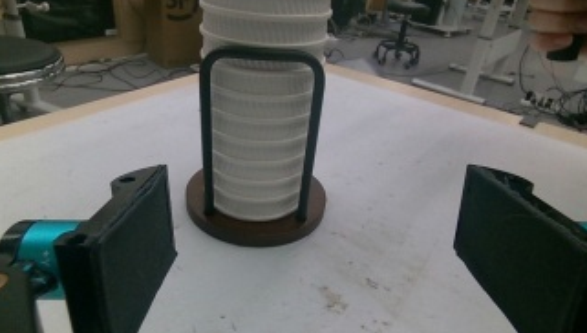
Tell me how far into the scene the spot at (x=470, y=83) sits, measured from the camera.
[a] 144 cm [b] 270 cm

b

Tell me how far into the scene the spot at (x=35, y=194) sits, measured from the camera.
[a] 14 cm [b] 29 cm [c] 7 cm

b

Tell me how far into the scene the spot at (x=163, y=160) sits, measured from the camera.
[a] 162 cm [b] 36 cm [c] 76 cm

b

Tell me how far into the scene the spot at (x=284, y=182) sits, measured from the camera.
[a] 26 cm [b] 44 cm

a

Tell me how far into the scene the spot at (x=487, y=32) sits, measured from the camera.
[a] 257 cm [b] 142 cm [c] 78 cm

a

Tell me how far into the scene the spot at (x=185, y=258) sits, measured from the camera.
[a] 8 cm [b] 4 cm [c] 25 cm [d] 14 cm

c

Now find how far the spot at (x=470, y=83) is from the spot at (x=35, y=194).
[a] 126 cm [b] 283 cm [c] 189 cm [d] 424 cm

b

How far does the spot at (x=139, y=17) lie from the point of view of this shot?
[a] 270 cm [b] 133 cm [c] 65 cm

a

